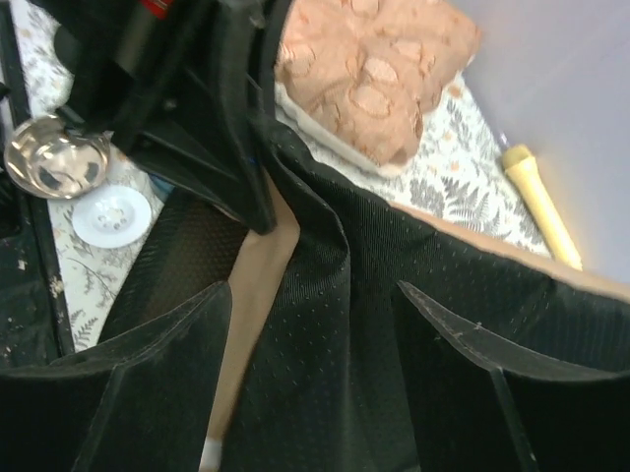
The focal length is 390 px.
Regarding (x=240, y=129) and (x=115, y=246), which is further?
(x=115, y=246)

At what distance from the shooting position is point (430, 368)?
103 millimetres

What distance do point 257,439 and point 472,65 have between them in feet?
2.483

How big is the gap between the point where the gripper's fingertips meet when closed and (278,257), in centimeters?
4.7

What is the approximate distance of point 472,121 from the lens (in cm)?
69.0

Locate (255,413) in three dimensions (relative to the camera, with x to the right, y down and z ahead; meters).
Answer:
(-0.025, 0.073, 0.162)

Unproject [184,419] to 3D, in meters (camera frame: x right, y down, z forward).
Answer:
(-0.034, 0.046, 0.099)

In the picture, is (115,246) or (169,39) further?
(115,246)

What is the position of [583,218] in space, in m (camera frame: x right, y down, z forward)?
(0.420, -0.034, 0.600)

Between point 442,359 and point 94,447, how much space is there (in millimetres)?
74

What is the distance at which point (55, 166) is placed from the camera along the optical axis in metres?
0.490

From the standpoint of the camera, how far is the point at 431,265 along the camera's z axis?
184mm

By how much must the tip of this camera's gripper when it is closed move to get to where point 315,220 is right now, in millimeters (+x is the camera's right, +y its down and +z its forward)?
(1, -28, 31)

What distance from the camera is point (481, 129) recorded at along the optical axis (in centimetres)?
68.9

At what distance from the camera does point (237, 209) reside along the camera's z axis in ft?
0.641

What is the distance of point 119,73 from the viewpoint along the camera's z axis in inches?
5.73

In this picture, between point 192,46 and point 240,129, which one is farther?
point 240,129

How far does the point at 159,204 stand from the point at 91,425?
486 millimetres

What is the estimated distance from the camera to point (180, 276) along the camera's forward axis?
0.215 metres

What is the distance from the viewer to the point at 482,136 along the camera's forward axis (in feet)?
2.246

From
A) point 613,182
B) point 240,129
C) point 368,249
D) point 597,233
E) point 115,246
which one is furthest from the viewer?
point 597,233

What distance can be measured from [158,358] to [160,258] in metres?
0.148

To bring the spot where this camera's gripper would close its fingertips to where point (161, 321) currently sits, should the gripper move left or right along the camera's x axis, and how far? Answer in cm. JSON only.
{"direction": "left", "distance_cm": 3.9}

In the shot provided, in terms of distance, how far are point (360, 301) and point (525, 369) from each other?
0.117 meters

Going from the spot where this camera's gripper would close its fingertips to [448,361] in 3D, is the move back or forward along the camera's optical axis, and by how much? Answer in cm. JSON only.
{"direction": "back", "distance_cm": 6.0}

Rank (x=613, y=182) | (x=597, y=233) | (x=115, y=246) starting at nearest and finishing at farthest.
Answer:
(x=115, y=246) < (x=613, y=182) < (x=597, y=233)

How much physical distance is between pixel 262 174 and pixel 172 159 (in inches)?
1.74
